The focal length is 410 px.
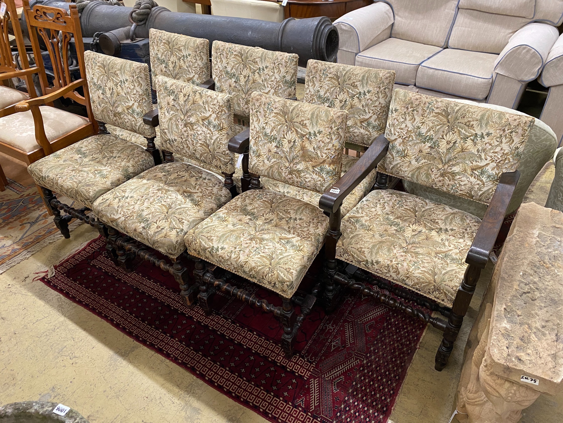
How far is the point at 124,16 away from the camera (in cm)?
333

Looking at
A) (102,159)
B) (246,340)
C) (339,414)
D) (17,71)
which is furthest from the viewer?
(17,71)

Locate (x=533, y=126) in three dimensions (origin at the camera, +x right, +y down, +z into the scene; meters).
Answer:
(1.15, -0.39, 1.87)

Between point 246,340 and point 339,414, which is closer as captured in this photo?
point 339,414

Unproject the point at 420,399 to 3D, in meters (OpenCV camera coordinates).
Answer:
(0.54, 0.74, 1.59)

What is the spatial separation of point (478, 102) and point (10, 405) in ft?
10.6

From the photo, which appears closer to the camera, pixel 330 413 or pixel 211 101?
pixel 330 413

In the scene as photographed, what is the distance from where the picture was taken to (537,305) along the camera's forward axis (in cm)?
131

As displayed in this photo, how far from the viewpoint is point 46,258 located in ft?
7.48

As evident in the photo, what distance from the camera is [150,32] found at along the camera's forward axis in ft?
8.18

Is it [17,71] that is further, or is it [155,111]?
[17,71]

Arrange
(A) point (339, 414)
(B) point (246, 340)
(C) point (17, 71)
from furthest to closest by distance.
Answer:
(C) point (17, 71)
(B) point (246, 340)
(A) point (339, 414)

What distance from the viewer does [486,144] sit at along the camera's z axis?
1.60 meters

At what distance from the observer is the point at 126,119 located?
2182 mm

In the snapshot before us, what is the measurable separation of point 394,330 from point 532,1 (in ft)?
9.29

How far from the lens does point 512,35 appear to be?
3.17m

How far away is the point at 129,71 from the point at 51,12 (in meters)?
0.89

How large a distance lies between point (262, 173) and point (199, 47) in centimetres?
102

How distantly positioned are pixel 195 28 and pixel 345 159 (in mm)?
1749

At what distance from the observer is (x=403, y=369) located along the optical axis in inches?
66.7

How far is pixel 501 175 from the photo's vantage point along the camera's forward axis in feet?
5.25

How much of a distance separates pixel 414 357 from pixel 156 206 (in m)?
1.31

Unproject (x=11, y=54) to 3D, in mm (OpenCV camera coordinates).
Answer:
(-1895, -1103, 2859)
